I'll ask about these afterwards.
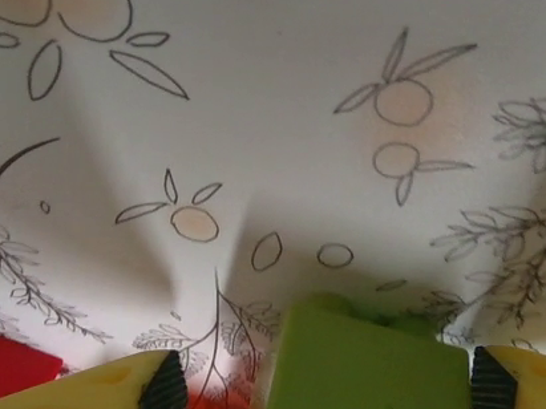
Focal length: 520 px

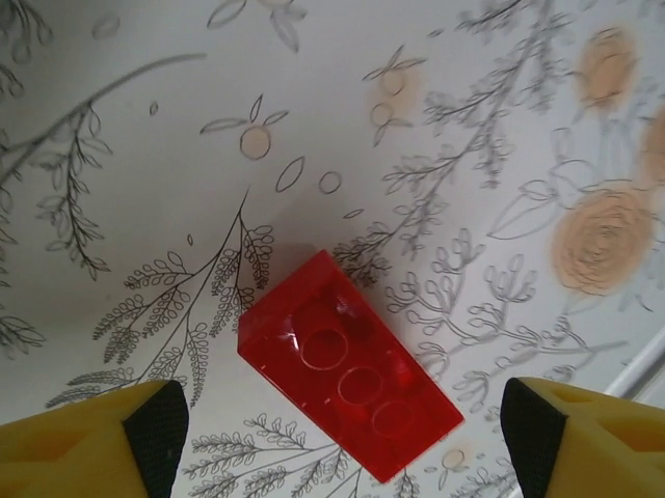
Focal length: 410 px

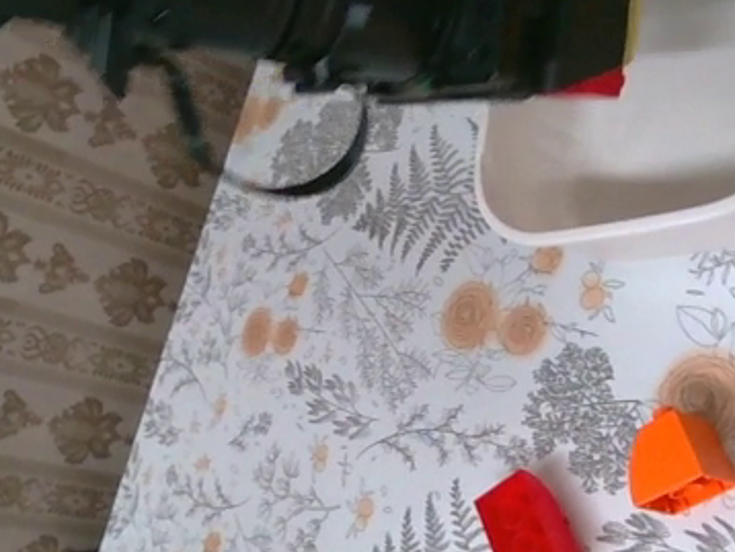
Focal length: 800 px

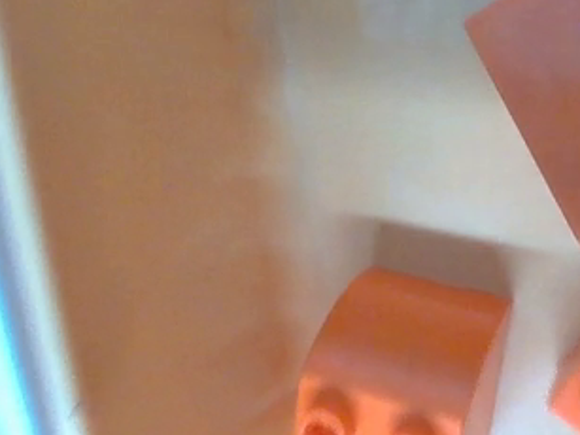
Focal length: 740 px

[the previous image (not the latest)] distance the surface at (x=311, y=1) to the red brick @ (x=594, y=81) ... 116 millimetres
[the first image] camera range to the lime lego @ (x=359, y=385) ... 82 millimetres
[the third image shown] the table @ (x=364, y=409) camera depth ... 497 millimetres
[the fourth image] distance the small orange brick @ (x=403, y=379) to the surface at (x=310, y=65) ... 67 millimetres
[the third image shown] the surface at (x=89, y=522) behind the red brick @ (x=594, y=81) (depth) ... 474 millimetres
